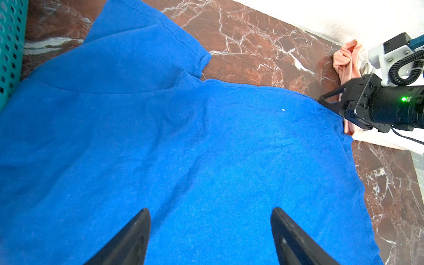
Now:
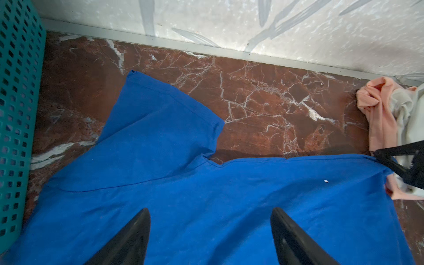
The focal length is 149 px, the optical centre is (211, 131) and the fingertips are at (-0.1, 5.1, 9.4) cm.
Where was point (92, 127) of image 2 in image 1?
[89, 28]
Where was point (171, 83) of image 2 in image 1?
[171, 7]
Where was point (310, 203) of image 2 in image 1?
[281, 132]
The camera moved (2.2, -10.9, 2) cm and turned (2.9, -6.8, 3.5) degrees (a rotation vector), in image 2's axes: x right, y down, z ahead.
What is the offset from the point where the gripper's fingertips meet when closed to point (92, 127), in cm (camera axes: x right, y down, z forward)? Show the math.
Same point in image 1: (89, 28)
Lens distortion: small, but non-square pixels can throw off triangulation
Estimated depth ≈ 21.5 cm
Right of the camera = (x - centre x) * depth / focal length = (92 - 211) * 21.5 / 149 = -17.2 cm
Down from the camera = (y - centre y) * depth / focal length = (127 - 131) * 21.5 / 149 = -0.6 cm
From the fingertips = (right, down, depth) - fingertips = (-17.2, -0.6, 21.5) - (-0.1, 5.1, 9.4) = (-17.1, -5.7, 12.1) cm
If I closed now, would that point be between the fingertips? no
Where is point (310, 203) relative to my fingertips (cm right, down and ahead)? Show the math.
Same point in image 1: (281, 132)
Lens distortion: small
Corrected for the turn = (281, 132) rotated by (-2.9, 6.8, -3.5) degrees = (304, 135)
Parallax in y = 135 - 203 = -68 px
Pixels from centre = 135 - 131 = 4 px
Depth = (focal length * move down - pixels from centre * move ahead) / parallax = (149 * (-10.9) - 4 * 2) / (-68) = (-1624.1 - 8) / (-68) = -1632.1 / (-68) = 24.0 cm
Right of the camera ≈ 16.1 cm
Down from the camera ≈ 10.8 cm
From the fingertips = (right, down, depth) - fingertips = (16.1, 10.8, 24.0) - (-0.1, 5.1, 9.4) = (16.2, 5.7, 14.6) cm
If I closed now, would that point be between the fingertips? no
